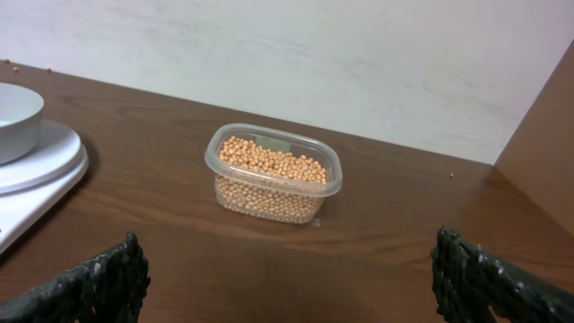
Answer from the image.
In image coordinates, the gripper lies on the following side of the bowl at pixel [21, 100]: right.
Centring the white scale at pixel [45, 173] horizontally in the photo means moving it to the right.
Looking at the image, the bowl at pixel [21, 100] is positioned relative to the white scale at pixel [45, 173] in this vertical direction: up.
